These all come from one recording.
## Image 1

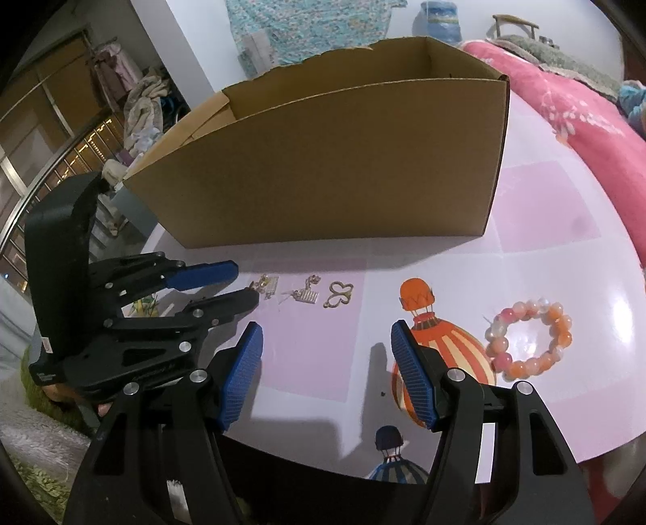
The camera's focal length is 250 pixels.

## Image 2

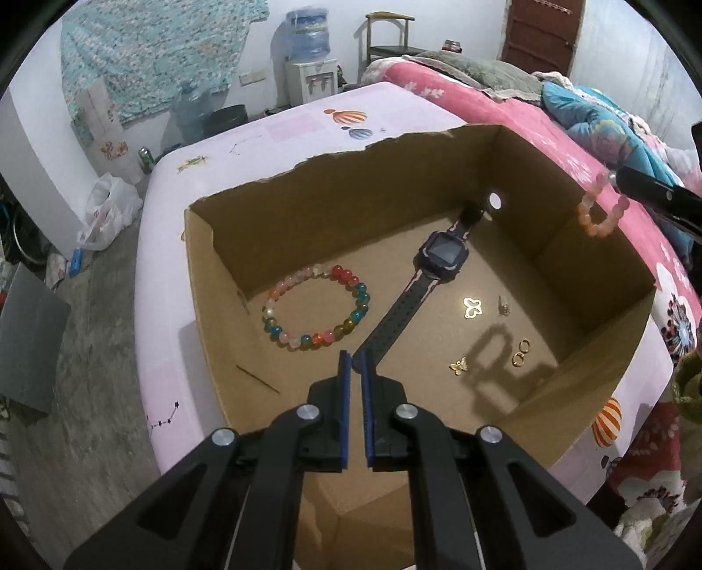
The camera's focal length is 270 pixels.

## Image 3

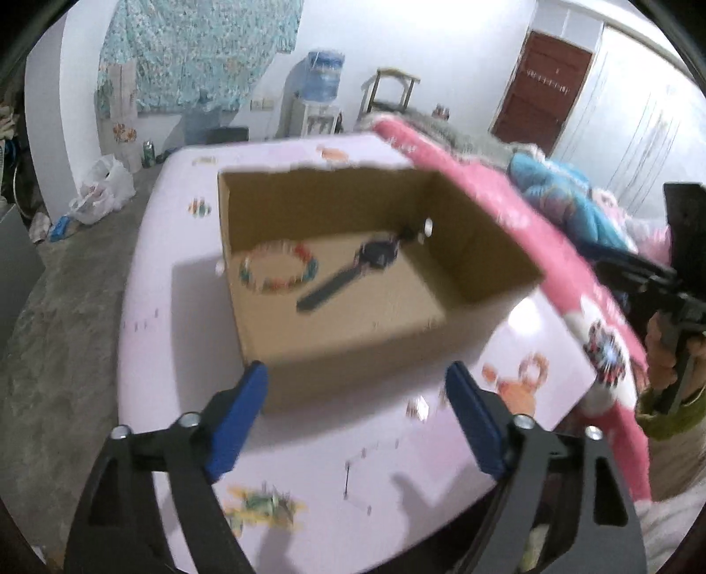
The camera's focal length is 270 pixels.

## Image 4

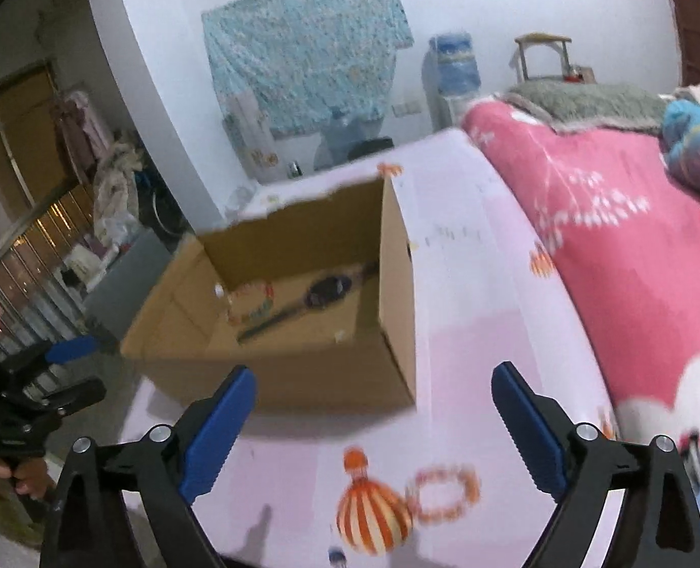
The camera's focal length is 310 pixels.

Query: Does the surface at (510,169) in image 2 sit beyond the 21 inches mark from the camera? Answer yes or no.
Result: no
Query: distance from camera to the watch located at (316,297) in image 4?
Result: approximately 14.6 inches
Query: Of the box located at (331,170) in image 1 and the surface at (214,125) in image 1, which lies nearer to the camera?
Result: the box located at (331,170) in image 1
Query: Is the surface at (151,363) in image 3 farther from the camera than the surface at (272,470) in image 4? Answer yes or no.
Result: no
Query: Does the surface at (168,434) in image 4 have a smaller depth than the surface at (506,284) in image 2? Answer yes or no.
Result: yes
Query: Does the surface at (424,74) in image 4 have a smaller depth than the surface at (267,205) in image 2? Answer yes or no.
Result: no
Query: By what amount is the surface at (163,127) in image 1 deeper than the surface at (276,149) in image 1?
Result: approximately 49.3 inches
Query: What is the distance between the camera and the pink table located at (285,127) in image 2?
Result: approximately 16.2 inches
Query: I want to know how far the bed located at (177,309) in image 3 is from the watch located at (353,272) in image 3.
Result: approximately 8.3 inches
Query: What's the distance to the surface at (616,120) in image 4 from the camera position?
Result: approximately 16.1 inches
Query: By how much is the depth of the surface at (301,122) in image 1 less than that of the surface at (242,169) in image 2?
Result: 9.5 inches
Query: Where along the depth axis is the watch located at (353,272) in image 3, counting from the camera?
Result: approximately 12.9 inches
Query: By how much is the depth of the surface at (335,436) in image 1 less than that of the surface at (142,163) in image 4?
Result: 59.4 inches
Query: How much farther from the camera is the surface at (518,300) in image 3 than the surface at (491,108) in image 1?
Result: 6.3 inches
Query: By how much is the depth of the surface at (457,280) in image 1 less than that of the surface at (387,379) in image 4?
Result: 2.6 inches
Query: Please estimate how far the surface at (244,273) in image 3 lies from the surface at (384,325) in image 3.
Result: approximately 6.6 inches
